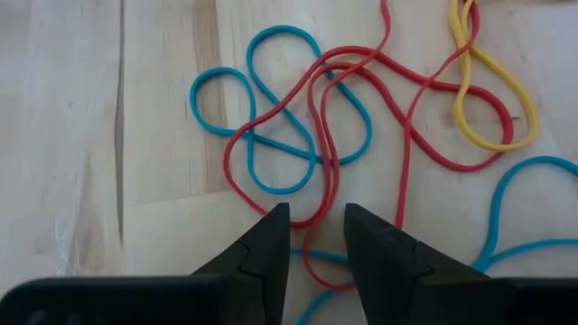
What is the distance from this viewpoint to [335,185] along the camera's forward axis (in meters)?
0.110

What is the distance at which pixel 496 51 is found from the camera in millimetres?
126

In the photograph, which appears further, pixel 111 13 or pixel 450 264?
pixel 111 13

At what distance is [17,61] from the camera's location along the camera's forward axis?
128 mm

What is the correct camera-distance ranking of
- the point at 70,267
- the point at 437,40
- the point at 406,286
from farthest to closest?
the point at 437,40
the point at 70,267
the point at 406,286

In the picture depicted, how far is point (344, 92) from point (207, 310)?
0.337ft

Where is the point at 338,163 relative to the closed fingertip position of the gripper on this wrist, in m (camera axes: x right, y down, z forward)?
(0.008, -0.020, 0.003)

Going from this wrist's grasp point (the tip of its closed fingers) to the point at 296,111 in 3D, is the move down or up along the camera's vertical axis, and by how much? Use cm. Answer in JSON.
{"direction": "up", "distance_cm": 4.1}

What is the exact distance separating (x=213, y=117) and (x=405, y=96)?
0.080m

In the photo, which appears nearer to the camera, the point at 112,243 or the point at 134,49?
the point at 112,243

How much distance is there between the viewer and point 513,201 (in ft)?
0.357

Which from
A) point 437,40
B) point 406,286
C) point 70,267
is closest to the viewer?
point 406,286

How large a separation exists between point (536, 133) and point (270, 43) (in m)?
0.114

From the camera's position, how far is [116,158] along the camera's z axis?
0.380 ft

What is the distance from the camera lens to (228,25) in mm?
131

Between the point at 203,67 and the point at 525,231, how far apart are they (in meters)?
0.142

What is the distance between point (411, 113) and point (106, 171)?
0.123 metres

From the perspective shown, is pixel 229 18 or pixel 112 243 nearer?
pixel 112 243

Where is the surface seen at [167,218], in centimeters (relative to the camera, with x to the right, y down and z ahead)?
(-4.6, 2.0, 10.9)

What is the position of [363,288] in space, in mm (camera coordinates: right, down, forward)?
(21, 36, 86)

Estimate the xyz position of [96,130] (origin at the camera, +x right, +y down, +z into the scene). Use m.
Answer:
(-0.080, -0.014, 0.119)

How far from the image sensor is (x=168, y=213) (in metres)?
0.110

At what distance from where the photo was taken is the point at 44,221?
0.110m

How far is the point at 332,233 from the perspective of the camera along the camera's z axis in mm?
107

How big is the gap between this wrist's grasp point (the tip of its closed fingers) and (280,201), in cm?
1.5

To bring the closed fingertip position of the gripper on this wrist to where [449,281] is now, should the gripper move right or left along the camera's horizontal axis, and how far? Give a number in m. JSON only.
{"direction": "right", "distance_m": 0.020}
